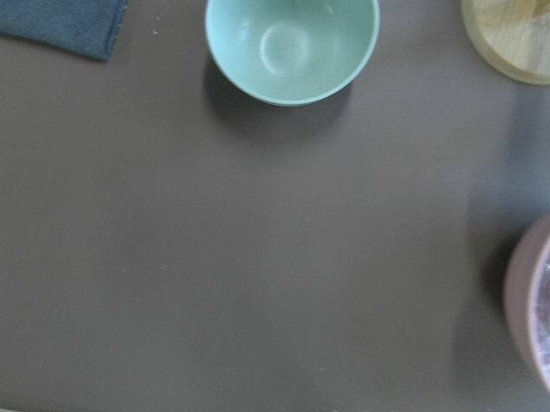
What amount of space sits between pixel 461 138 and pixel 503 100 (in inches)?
2.05

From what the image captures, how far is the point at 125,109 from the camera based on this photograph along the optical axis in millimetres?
366

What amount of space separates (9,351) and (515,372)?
17.98 inches

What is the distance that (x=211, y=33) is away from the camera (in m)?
0.31

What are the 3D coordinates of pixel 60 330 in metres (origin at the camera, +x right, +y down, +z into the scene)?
(-0.196, 0.115, 0.361)

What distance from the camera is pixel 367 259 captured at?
1.180 ft

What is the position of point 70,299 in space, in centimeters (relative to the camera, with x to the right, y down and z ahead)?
(-18.7, 8.7, 36.2)

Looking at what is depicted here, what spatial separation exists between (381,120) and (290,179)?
0.325ft

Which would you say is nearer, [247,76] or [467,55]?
[247,76]

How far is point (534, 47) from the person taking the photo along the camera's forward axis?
35.2 centimetres

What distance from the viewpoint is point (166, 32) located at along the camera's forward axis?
368 mm

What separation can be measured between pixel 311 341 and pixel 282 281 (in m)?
0.06

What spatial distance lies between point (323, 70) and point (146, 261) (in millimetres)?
234

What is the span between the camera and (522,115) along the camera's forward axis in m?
0.36

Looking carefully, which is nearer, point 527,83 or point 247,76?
point 247,76

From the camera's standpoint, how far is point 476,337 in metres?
0.35

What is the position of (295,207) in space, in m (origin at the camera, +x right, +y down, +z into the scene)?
(0.017, 0.002, 0.362)

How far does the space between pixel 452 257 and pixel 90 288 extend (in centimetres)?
32.9

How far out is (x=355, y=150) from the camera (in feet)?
1.19

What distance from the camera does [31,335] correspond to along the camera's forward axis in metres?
0.36

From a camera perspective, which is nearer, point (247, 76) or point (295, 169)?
point (247, 76)
